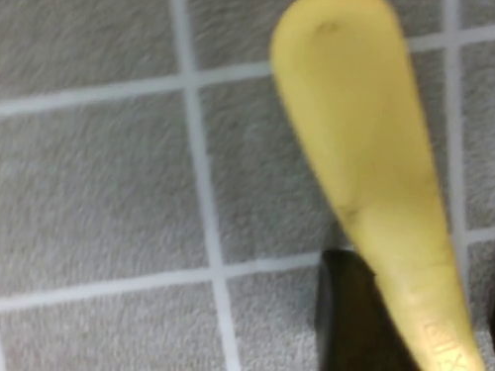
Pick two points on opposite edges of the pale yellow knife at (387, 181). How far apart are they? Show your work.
Real span ≈ 2.1 cm
Edge pixels: (326, 198), (436, 169)
Span in pixels = √((436 - 326)² + (198 - 169)²) = 114 px
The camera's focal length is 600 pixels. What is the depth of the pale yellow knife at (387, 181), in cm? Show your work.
Distance = focal length · real span / span in pixels = 600 · 2.1 / 114 = 11.1 cm
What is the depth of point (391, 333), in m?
0.081
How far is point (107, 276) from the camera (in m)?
0.132
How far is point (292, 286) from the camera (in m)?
0.133
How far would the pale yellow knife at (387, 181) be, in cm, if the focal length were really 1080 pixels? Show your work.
Distance = focal length · real span / span in pixels = 1080 · 2.1 / 114 = 19.9 cm
